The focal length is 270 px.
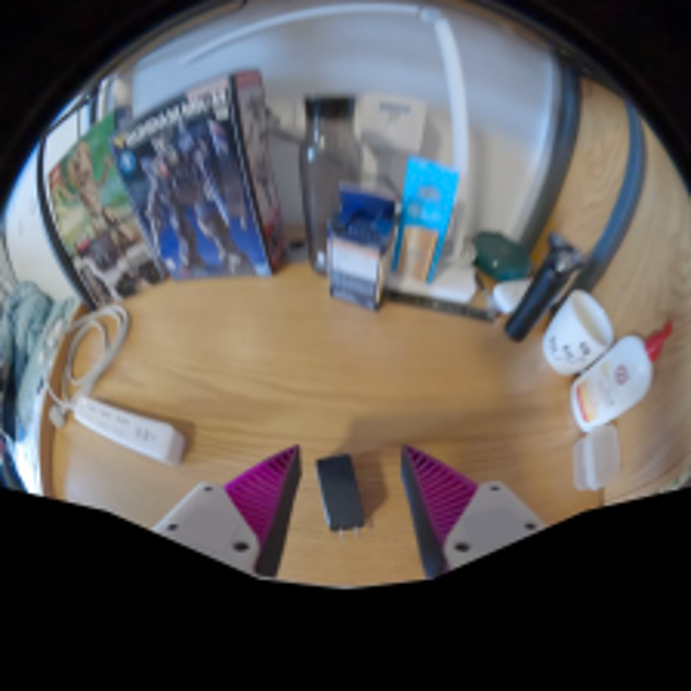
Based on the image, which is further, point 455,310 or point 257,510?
point 455,310

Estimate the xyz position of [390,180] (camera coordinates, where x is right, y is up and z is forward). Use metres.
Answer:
(0.072, 0.267, 0.377)

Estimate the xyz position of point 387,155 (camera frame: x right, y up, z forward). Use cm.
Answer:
(6.1, 28.2, 32.7)

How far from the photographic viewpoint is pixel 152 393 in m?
0.279

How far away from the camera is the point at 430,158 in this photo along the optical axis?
1.150 feet

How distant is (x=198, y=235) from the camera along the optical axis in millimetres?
305

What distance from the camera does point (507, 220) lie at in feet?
1.366

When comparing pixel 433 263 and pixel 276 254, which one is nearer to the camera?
pixel 433 263

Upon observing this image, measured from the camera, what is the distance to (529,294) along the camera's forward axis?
0.883 feet

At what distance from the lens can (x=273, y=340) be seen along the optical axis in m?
0.323

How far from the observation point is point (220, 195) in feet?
0.836

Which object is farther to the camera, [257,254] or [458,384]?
[257,254]

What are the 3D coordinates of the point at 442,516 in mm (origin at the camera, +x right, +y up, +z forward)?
(36, -65, 81)

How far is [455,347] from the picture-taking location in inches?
12.52

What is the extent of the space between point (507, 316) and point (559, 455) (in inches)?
8.51

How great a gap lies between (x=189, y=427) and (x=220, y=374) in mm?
75

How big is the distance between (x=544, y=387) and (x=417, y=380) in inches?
7.27

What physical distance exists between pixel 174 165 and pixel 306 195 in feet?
0.565

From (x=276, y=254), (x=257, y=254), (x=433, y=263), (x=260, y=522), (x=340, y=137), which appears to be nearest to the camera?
(x=260, y=522)

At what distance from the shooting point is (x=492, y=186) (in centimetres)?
36.4

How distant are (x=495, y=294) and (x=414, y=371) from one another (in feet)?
0.587

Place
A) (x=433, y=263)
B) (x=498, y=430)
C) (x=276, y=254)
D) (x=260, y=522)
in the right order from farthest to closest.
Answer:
(x=276, y=254)
(x=433, y=263)
(x=498, y=430)
(x=260, y=522)

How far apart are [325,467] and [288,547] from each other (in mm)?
99
